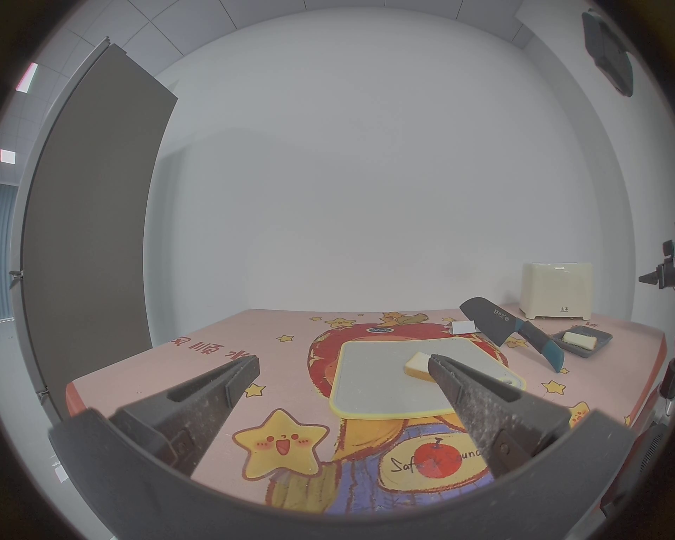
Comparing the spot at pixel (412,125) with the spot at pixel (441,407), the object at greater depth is the spot at pixel (412,125).
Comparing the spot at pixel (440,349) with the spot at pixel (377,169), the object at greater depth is the spot at pixel (377,169).
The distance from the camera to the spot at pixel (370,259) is 61 cm.
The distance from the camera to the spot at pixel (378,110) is 59 cm.
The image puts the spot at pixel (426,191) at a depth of 59 cm.
